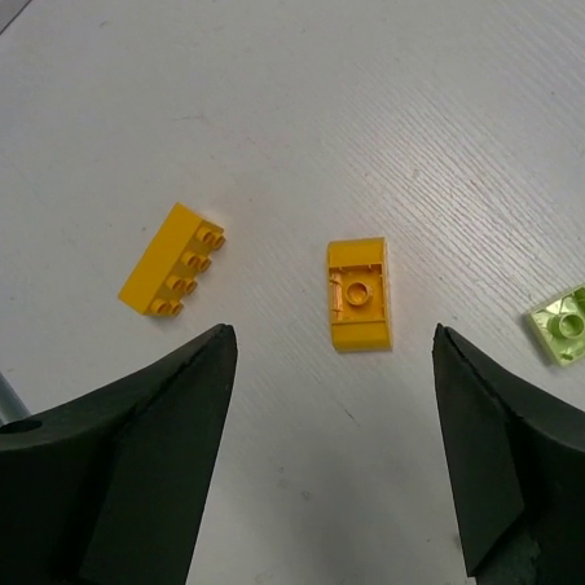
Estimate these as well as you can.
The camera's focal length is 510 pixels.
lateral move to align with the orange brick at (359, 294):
right: 0.8 cm
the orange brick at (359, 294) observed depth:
27.9 cm
